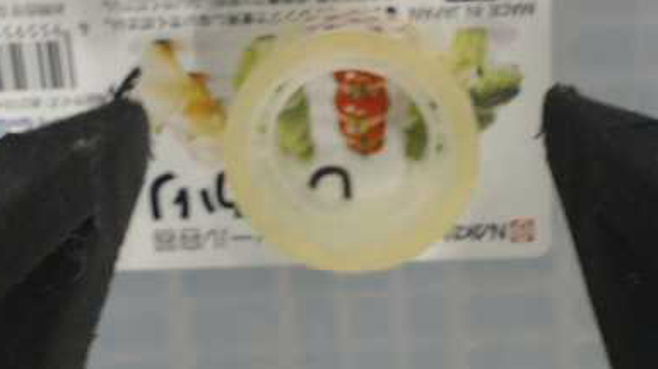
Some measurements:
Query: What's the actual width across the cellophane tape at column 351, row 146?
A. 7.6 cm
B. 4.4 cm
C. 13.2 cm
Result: B
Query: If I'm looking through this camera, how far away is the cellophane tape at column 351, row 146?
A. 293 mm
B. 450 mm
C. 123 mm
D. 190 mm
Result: D
